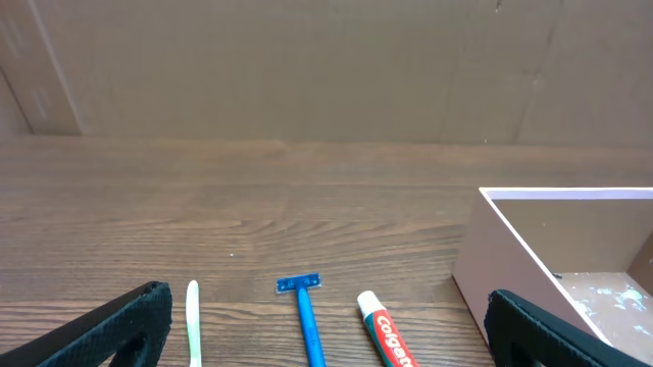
Operator: If the right half of the photo were blacked out, could you still see the toothbrush at (194, 289)?
(A) yes (B) no
Robot: (A)
Operator: If the toothbrush at (194, 289) and the smooth blue plastic razor at (298, 283) were both pushed rightward across the camera's view, which of the smooth blue plastic razor at (298, 283) or the toothbrush at (194, 289) would be in the lead?
(A) the toothbrush (B) the smooth blue plastic razor
Robot: (B)
